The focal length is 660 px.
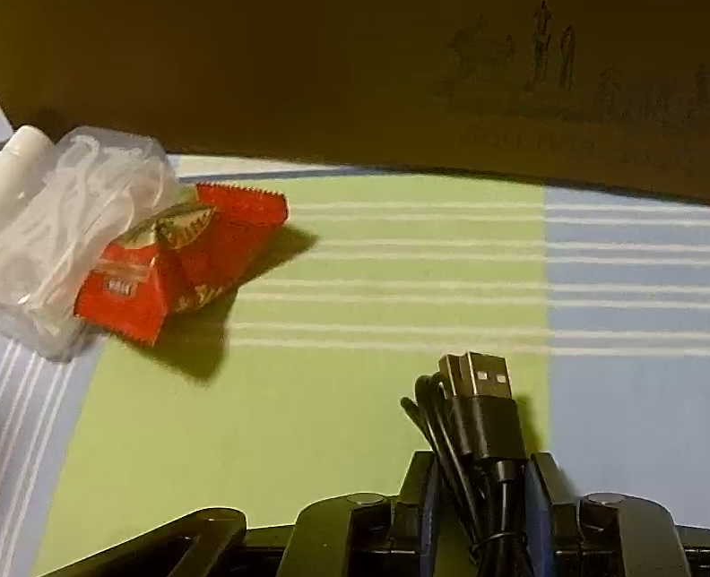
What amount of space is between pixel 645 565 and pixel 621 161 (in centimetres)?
16.7

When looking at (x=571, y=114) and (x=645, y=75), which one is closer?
(x=645, y=75)

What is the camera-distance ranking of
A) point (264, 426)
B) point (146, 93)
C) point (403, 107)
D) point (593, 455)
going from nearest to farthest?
point (593, 455) < point (264, 426) < point (403, 107) < point (146, 93)

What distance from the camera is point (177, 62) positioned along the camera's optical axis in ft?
0.753

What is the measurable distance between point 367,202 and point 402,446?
95mm

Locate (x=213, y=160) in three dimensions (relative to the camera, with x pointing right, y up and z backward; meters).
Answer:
(-0.059, 0.052, -0.268)

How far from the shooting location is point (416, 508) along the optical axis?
0.101m

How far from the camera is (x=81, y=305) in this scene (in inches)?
8.38

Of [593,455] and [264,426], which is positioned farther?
[264,426]

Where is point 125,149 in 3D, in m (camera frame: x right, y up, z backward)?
(-0.090, 0.053, -0.246)

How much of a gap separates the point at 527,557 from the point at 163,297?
0.410ft

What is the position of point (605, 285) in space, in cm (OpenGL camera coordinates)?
(7.8, 0.1, -20.0)

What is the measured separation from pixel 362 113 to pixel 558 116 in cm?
6.7

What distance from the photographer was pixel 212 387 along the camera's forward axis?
0.203 meters

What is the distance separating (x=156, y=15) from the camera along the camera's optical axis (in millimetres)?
213

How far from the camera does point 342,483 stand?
17.6cm

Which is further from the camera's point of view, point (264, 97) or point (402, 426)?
point (264, 97)

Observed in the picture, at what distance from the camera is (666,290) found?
194mm

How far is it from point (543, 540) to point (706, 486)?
8.5 centimetres

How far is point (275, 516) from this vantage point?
0.174 m

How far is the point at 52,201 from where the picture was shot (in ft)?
0.783

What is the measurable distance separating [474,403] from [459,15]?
112 millimetres

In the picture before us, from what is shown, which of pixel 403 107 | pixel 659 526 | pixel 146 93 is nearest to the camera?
pixel 659 526
